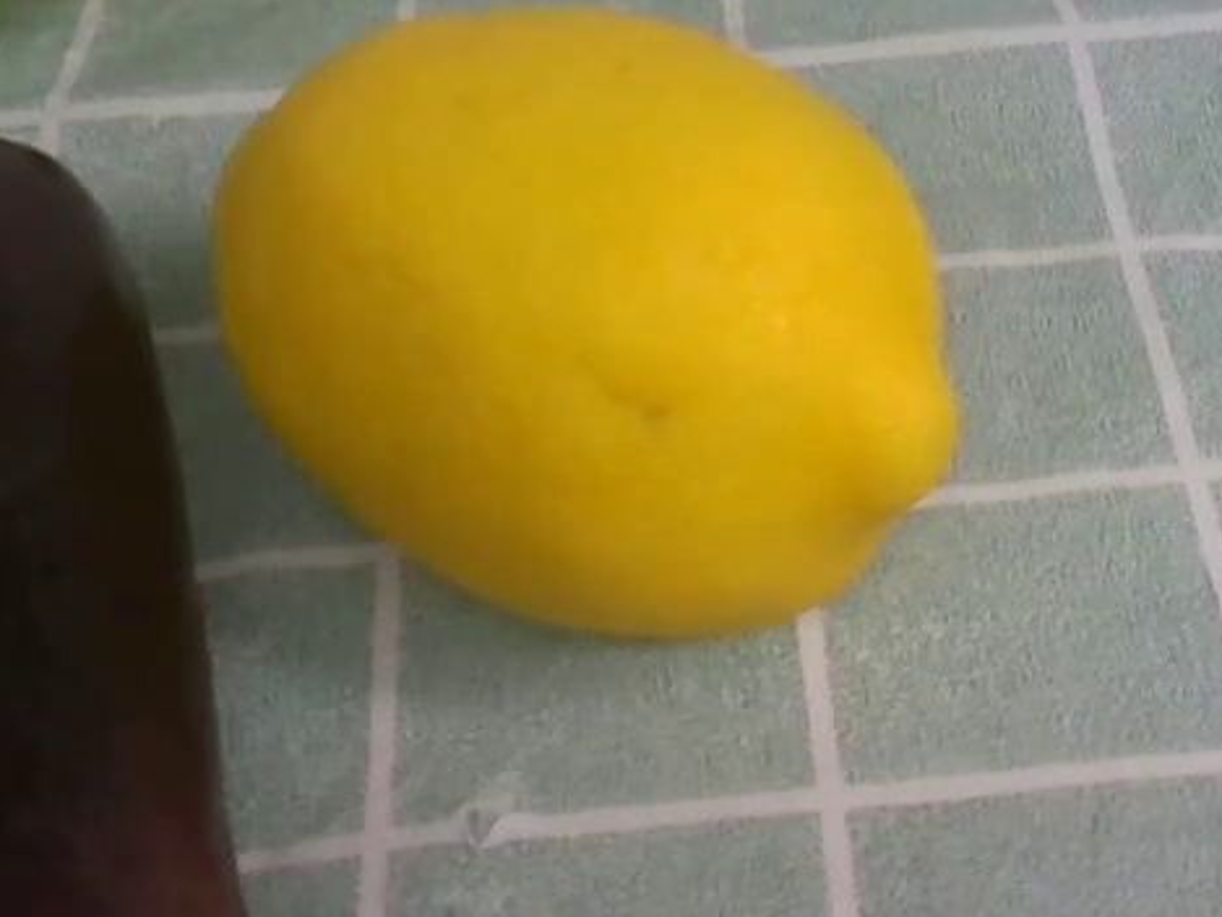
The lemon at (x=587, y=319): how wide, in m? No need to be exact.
0.08 m
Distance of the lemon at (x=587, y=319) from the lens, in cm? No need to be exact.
23 cm
